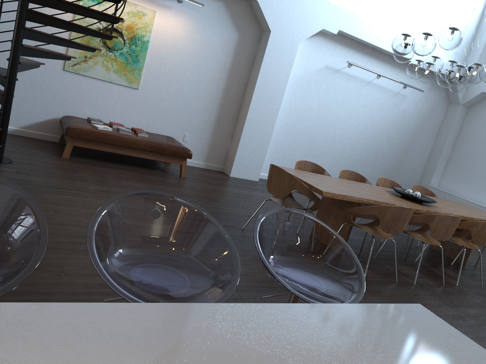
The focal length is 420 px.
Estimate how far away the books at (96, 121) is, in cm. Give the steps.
Endpoints: (86, 119), (103, 122)
Actual size ≈ 25.2 cm
Size in pixels = √((103 − 86)² + (122 − 119)²) = 17 px
Depth = focal length × actual size ÷ size in pixels = 420 × 25.2 ÷ 17 = 622.6 cm
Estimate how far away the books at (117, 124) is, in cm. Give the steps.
Endpoints: (108, 123), (125, 127)
Actual size ≈ 25.4 cm
Size in pixels = √((125 − 108)² + (127 − 123)²) = 17 px
Depth = focal length × actual size ÷ size in pixels = 420 × 25.4 ÷ 17 = 627.5 cm
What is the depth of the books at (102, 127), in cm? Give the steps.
Endpoints: (91, 126), (112, 128)
Actual size ≈ 29.1 cm
Size in pixels = √((112 − 91)² + (128 − 126)²) = 21 px
Depth = focal length × actual size ÷ size in pixels = 420 × 29.1 ÷ 21 = 582.0 cm
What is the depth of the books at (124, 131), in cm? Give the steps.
Endpoints: (116, 128), (132, 132)
Actual size ≈ 23.3 cm
Size in pixels = √((132 − 116)² + (132 − 128)²) = 16 px
Depth = focal length × actual size ÷ size in pixels = 420 × 23.3 ÷ 16 = 611.6 cm
